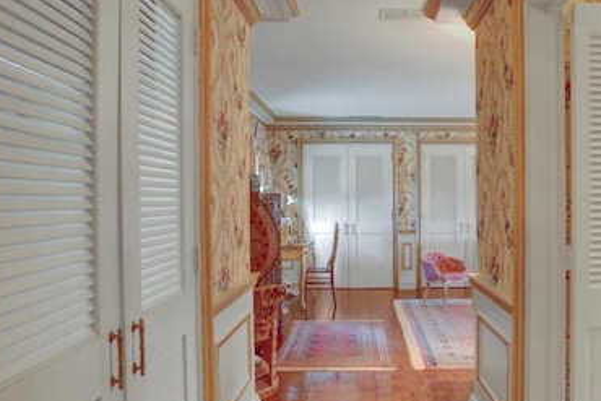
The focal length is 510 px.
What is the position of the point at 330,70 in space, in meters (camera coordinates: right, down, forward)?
(0.29, -1.17, 4.68)

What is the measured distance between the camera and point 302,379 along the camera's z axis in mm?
3790

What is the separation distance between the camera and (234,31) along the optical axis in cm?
270

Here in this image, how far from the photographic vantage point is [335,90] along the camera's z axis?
18.2ft

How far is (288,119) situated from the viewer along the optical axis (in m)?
7.46

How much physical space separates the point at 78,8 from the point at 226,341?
1.62 meters

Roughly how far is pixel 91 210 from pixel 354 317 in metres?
4.73

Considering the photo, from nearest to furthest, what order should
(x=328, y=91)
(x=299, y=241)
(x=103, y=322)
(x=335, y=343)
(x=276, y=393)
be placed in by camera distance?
(x=103, y=322) < (x=276, y=393) < (x=335, y=343) < (x=328, y=91) < (x=299, y=241)

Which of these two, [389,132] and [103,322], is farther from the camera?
[389,132]

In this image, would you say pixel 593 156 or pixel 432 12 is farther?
pixel 432 12

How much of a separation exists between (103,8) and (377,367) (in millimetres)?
3340

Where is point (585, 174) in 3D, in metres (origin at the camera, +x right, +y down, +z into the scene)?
(1.13, -0.10, 1.88)

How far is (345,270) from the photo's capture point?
24.9ft

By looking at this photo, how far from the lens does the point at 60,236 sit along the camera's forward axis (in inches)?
46.6

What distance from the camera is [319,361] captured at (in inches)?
165

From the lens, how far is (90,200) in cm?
132

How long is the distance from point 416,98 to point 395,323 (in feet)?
8.51

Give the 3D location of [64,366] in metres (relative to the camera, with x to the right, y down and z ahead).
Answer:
(-0.49, 0.35, 1.16)

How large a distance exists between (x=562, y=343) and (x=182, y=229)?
1.55 metres

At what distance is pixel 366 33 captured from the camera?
3559mm

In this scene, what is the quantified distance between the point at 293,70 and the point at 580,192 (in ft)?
10.8

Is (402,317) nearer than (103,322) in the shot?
No

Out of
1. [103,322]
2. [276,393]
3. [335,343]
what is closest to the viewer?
[103,322]
